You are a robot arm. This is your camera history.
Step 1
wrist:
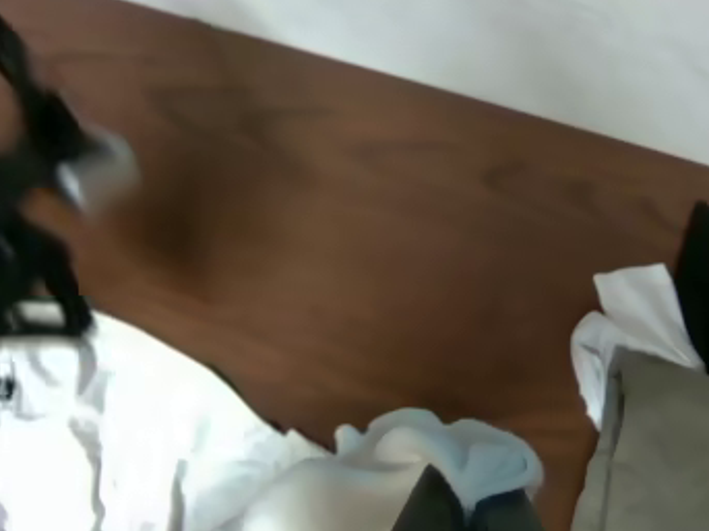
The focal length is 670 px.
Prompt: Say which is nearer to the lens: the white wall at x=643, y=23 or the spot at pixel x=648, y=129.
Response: white wall at x=643, y=23

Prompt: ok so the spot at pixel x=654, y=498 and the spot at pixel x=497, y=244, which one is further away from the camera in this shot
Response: spot at pixel x=497, y=244

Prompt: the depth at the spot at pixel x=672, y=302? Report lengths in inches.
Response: 24.0

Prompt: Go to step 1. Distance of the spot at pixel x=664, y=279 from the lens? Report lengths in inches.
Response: 24.4

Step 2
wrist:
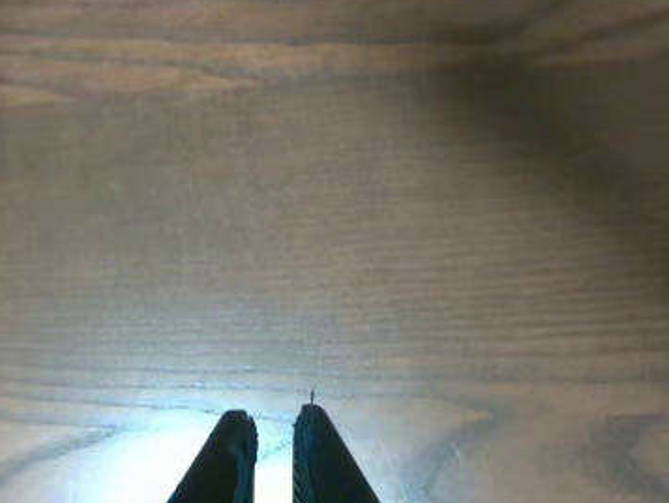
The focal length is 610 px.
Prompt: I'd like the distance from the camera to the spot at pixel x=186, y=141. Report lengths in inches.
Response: 12.7

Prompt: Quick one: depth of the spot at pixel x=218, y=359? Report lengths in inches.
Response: 12.4

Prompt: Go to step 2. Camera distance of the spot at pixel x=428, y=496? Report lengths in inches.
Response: 12.4

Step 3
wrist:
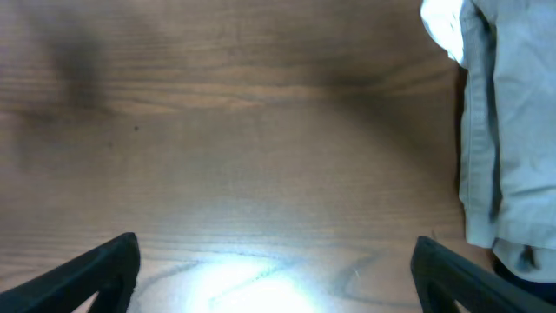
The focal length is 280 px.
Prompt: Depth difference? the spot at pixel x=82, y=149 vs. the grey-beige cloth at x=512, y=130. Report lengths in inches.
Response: 3.6

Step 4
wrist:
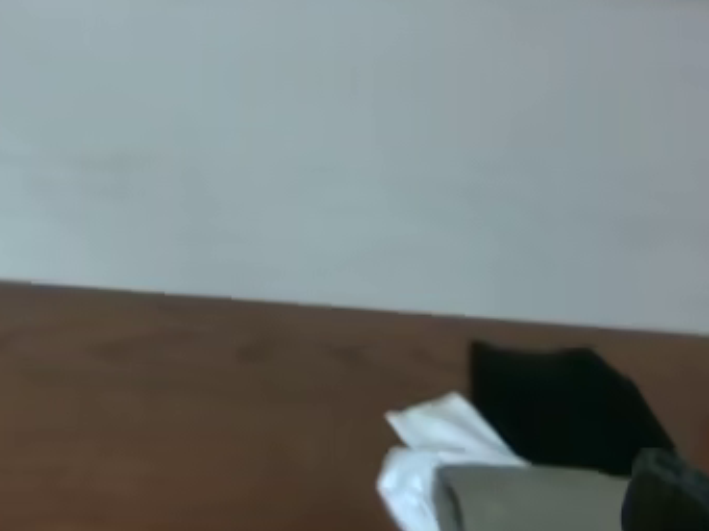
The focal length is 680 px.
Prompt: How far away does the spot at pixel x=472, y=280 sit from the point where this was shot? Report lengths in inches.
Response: 29.1

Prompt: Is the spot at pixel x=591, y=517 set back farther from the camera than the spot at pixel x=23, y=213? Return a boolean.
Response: False

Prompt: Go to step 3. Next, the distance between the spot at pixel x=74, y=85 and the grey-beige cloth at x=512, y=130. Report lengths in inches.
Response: 19.5

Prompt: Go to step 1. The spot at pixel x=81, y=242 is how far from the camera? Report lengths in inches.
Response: 24.8

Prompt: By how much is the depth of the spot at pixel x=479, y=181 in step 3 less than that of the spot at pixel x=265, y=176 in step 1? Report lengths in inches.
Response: 15.0

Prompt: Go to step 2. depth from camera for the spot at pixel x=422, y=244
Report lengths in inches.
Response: 12.6

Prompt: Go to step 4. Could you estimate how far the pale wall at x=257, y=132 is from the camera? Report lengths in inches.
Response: 25.2

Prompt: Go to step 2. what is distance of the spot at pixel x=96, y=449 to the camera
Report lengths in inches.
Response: 12.3

